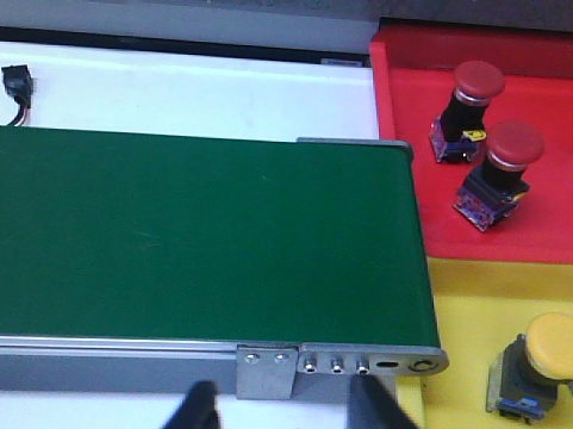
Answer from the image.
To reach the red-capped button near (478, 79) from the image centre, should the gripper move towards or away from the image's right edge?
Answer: towards
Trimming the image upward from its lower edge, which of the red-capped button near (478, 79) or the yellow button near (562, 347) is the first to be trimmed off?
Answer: the yellow button
